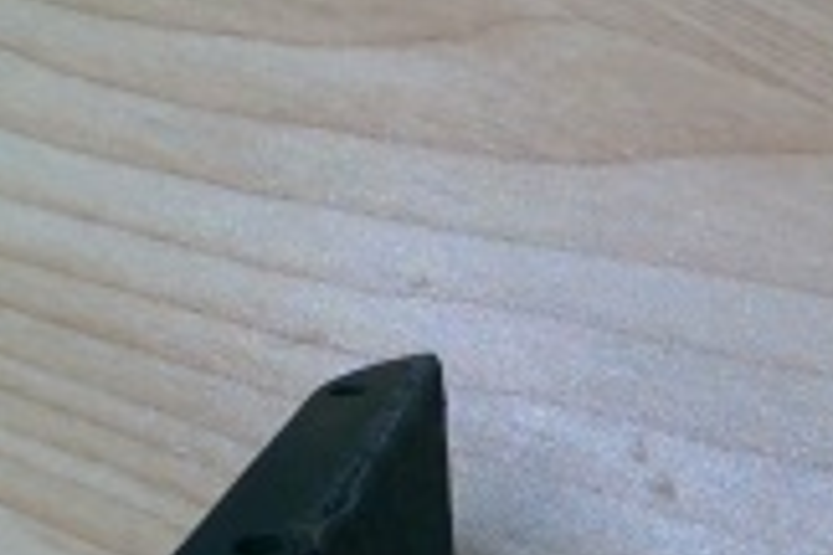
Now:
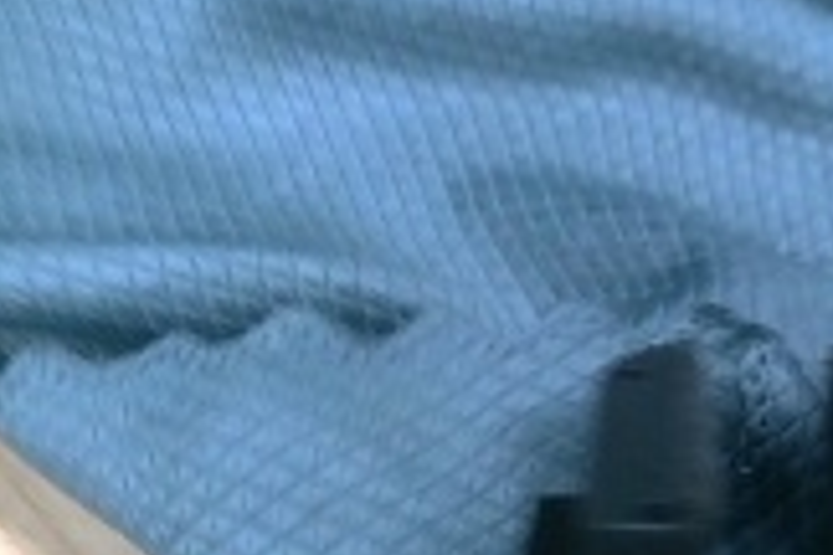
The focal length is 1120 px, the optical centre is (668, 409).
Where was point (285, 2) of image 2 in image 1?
out of view
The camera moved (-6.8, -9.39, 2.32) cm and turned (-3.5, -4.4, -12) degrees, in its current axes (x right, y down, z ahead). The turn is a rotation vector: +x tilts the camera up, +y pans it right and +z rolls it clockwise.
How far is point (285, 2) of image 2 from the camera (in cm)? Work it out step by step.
Same point in image 1: out of view, so can't triangulate
Depth by eye ≈ 13.7 cm
